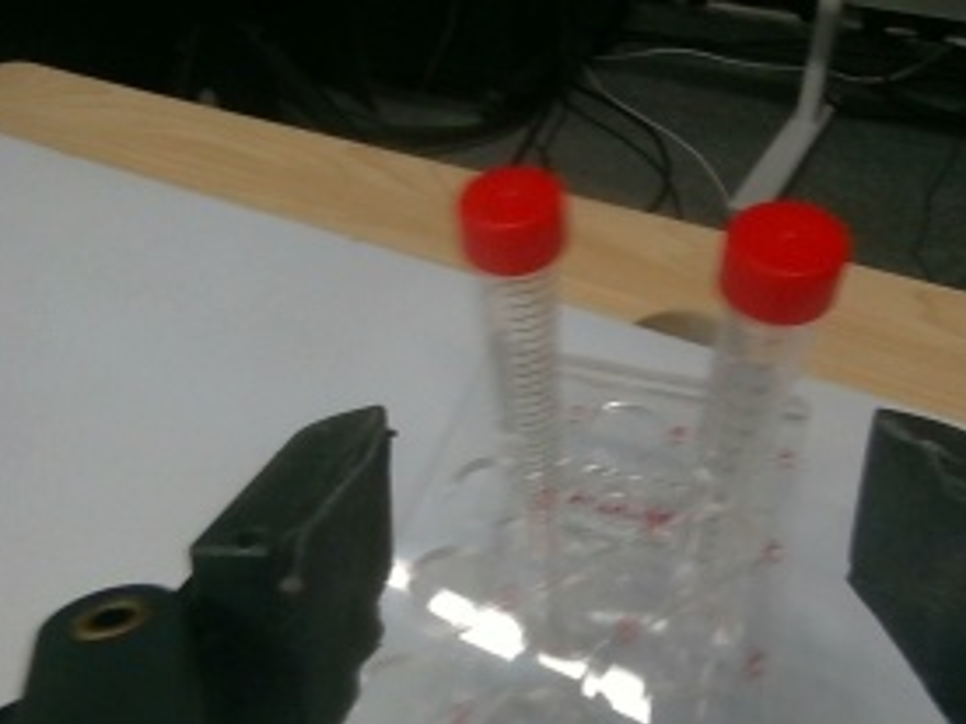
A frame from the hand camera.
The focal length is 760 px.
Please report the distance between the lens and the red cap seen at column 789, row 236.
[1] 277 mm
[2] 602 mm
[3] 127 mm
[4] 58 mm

3

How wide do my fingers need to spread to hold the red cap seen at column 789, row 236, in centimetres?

1.9 cm

